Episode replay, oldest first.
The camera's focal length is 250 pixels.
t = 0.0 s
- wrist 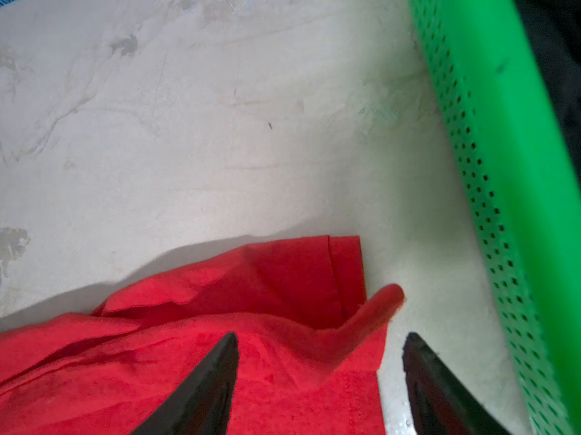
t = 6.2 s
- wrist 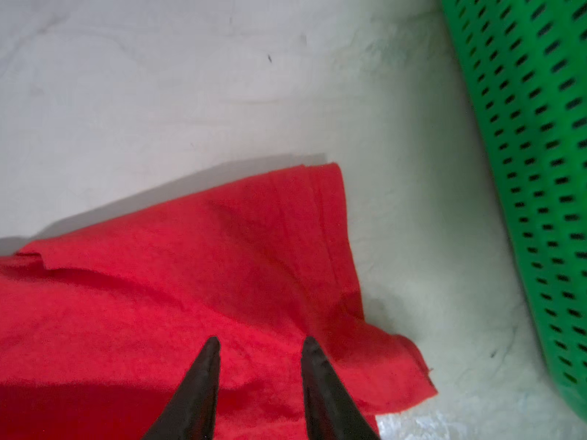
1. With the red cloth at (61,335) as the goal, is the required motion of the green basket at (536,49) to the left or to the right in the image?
Left
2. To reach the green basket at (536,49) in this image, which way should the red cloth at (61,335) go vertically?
Up
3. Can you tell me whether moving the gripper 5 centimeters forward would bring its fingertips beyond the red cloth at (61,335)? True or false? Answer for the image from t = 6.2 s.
True
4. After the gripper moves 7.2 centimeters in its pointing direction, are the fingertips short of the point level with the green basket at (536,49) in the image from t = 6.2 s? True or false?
False
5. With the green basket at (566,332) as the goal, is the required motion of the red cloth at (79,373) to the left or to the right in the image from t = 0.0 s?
Right
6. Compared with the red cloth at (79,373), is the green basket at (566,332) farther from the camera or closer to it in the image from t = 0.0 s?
Closer
